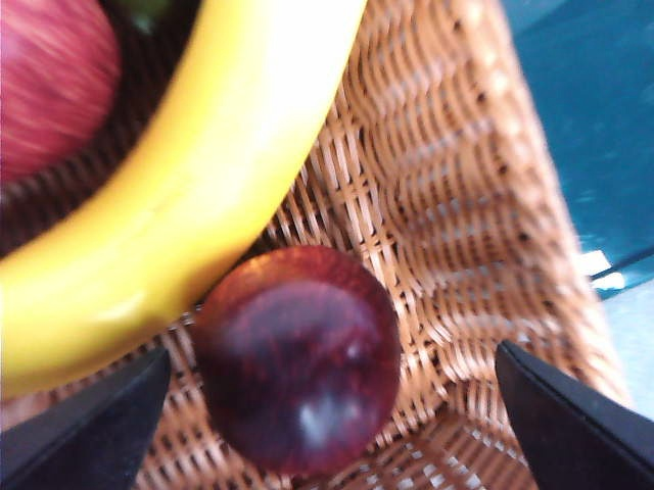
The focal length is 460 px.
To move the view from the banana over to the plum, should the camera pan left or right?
right

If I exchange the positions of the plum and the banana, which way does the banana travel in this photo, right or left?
right

